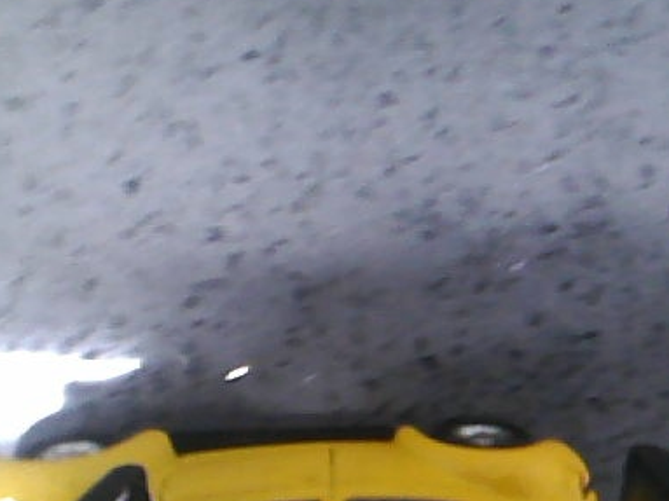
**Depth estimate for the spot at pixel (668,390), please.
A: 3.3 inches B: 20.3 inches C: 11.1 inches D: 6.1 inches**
D: 6.1 inches

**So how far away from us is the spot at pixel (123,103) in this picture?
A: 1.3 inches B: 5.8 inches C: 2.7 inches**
B: 5.8 inches

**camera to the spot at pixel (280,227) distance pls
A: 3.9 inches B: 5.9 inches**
B: 5.9 inches

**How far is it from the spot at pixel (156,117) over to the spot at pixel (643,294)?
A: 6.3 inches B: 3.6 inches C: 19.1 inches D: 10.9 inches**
B: 3.6 inches

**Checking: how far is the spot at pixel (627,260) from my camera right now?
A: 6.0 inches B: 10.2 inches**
A: 6.0 inches

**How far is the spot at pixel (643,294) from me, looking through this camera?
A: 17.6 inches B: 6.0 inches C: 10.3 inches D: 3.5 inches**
B: 6.0 inches

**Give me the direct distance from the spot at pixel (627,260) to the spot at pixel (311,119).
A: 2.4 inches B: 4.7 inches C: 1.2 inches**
A: 2.4 inches

